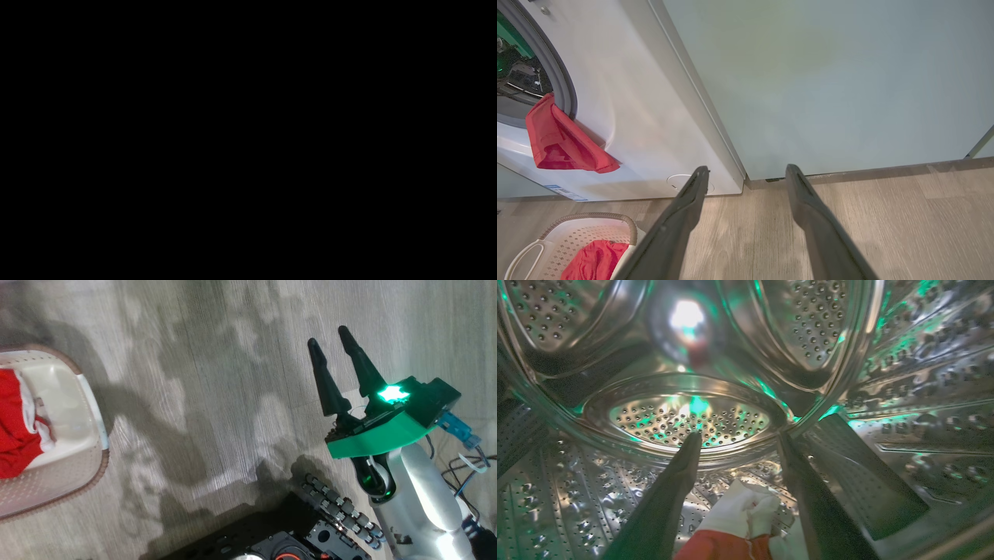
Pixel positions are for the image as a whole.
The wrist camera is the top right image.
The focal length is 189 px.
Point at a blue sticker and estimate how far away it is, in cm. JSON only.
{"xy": [562, 191], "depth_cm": 56.3}
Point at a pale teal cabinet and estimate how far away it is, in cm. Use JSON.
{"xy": [826, 77], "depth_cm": 22.2}
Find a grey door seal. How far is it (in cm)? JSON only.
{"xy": [564, 77], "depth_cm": 25.9}
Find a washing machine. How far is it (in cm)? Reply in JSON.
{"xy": [644, 109], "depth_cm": 26.9}
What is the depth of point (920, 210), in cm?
37.4
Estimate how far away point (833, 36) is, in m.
0.19
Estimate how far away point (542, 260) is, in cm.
39.7
